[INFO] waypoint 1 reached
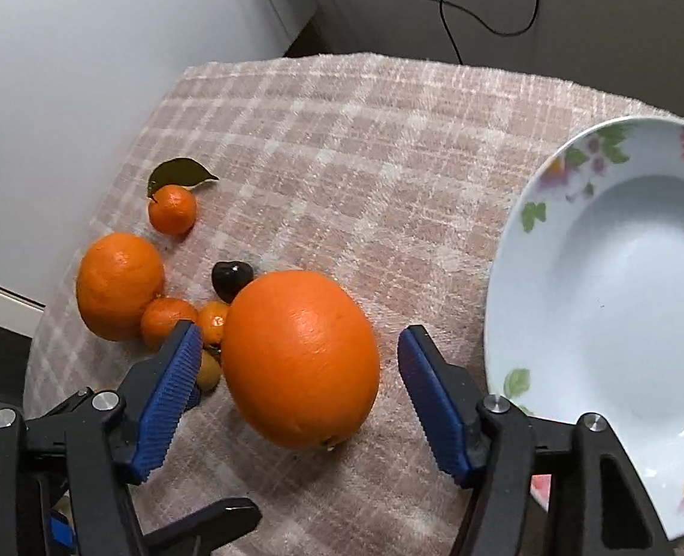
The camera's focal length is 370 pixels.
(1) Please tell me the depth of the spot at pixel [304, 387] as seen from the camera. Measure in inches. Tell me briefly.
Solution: I'd estimate 4.7 in.
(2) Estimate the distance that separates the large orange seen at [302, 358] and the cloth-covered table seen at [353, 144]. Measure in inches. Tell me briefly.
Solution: The distance is about 5.8 in.
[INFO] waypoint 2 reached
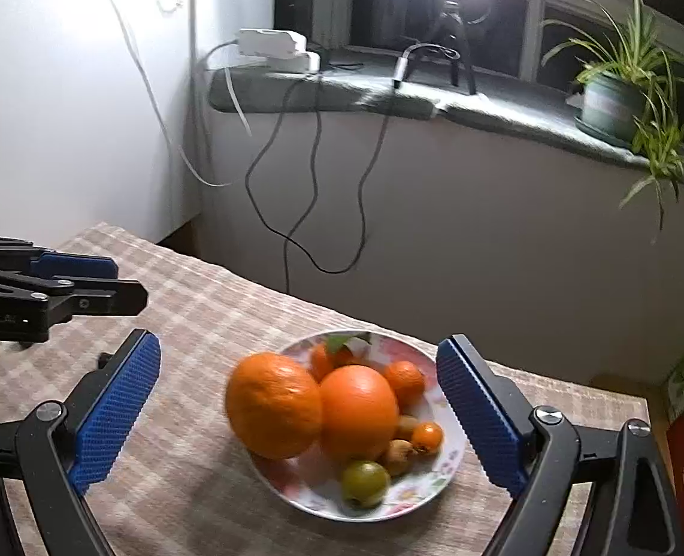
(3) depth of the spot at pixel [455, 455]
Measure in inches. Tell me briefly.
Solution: Maybe 9.8 in.
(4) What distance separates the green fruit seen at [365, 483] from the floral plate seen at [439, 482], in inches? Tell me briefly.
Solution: 2.3 in or so.
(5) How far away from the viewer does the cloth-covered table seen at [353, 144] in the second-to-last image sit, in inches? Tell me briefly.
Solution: Roughly 8.6 in.
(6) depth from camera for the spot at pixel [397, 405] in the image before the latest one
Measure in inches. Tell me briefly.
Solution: The depth is 6.3 in.
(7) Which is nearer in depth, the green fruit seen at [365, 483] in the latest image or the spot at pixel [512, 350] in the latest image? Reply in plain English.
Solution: The green fruit seen at [365, 483] in the latest image, by the look of it.
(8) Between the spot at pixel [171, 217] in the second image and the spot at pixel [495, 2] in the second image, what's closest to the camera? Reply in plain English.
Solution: Going with the spot at pixel [171, 217] in the second image.
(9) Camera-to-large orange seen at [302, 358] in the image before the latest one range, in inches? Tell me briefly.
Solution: 4.8 in, roughly.
